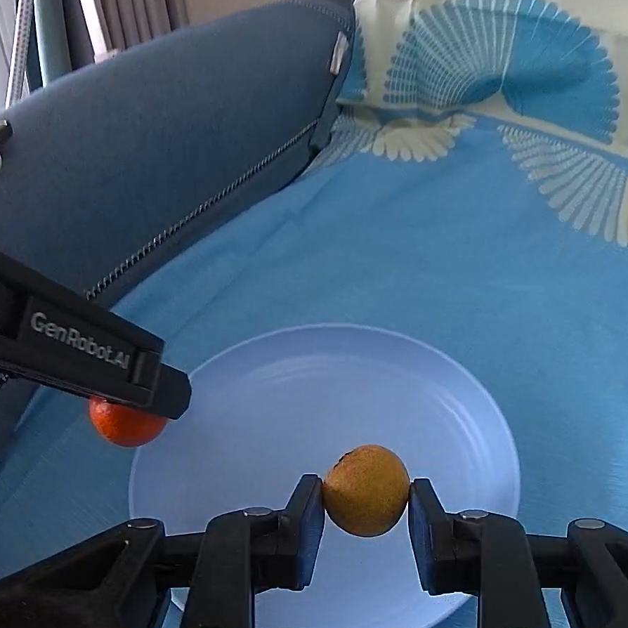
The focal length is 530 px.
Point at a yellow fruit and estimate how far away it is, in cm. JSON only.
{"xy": [367, 484], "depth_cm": 12.5}
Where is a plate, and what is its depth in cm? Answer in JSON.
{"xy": [285, 401], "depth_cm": 30.1}
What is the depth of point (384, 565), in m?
0.234
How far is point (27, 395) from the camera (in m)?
0.307
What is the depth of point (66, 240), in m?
0.307
